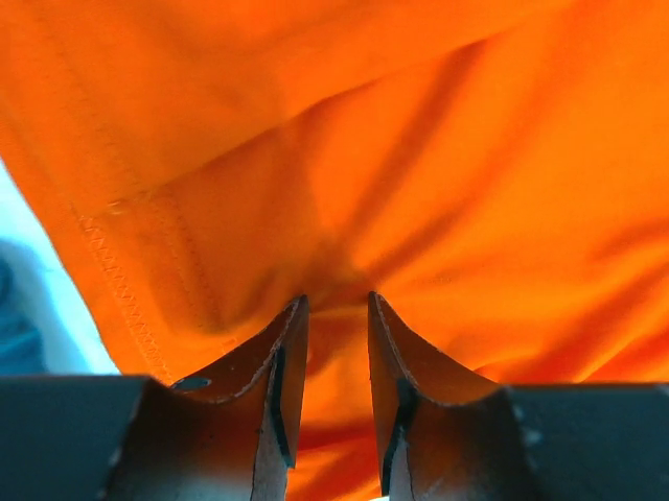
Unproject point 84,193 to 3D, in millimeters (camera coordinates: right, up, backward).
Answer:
(-77, 18, -122)

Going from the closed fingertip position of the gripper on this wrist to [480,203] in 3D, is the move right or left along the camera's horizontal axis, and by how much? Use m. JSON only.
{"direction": "right", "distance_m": 0.048}

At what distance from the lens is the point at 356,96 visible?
121mm

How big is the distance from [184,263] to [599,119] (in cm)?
14.3

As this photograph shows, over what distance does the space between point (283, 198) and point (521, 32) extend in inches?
3.34

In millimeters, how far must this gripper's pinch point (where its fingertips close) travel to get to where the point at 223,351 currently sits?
45

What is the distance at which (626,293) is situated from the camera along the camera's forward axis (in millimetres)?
158

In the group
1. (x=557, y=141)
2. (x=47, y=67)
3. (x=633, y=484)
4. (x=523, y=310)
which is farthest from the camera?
(x=523, y=310)

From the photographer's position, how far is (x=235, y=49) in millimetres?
110

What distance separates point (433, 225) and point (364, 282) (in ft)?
0.100

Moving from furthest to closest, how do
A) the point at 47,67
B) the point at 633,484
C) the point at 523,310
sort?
the point at 523,310 → the point at 47,67 → the point at 633,484

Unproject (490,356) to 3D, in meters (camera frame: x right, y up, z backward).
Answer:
(0.060, -0.042, -0.163)

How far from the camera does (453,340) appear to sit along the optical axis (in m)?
0.158

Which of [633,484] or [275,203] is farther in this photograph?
[275,203]

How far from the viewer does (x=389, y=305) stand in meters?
0.134

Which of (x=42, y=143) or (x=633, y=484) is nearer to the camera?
(x=633, y=484)

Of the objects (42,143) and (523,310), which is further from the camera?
(523,310)

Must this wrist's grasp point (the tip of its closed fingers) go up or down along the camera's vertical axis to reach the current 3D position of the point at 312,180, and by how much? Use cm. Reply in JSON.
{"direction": "up", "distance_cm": 4.1}

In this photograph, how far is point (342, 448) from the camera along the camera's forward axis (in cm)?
17.5

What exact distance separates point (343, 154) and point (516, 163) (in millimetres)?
57

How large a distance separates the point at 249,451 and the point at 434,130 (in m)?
0.103

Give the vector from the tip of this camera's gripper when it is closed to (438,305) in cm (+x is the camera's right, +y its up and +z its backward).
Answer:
(3.8, -0.1, -0.1)

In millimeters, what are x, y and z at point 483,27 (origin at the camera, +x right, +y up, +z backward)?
(40, 64, -115)

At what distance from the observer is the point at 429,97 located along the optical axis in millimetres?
123

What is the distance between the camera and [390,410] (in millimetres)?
82

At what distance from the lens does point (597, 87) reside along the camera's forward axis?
0.413 ft

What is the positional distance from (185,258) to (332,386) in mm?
75
